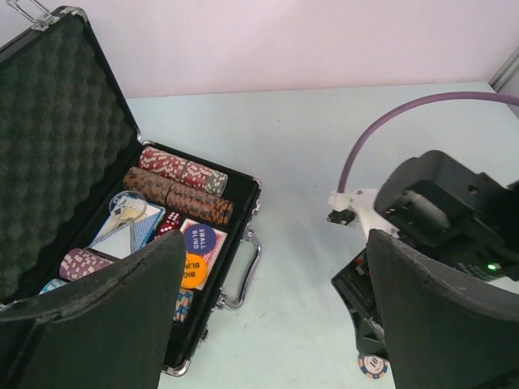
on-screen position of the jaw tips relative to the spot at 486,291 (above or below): Above
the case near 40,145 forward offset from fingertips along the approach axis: 214 millimetres
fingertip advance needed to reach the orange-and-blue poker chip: 30 millimetres
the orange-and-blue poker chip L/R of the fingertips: Right
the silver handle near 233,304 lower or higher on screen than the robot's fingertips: Lower
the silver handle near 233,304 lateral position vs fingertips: 60 millimetres left
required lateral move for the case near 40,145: Left
